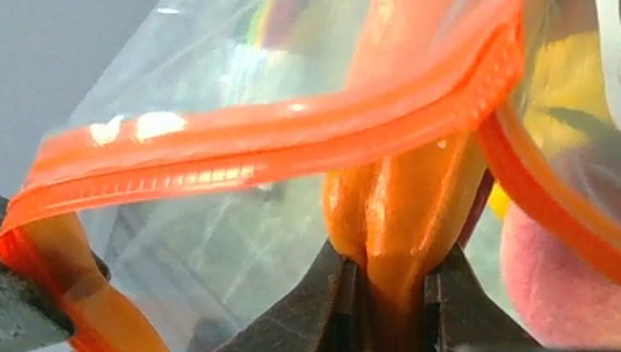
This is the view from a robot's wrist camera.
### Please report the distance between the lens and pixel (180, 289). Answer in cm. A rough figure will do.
Roughly 58 cm.

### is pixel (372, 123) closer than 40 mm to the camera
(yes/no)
No

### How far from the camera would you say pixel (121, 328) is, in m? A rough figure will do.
About 0.12 m.

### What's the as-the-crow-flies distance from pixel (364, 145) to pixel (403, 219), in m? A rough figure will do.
I'd say 0.03 m.

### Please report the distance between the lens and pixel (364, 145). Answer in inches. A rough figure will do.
It's 3 in away.

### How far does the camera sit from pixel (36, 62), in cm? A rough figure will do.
That's 59 cm.

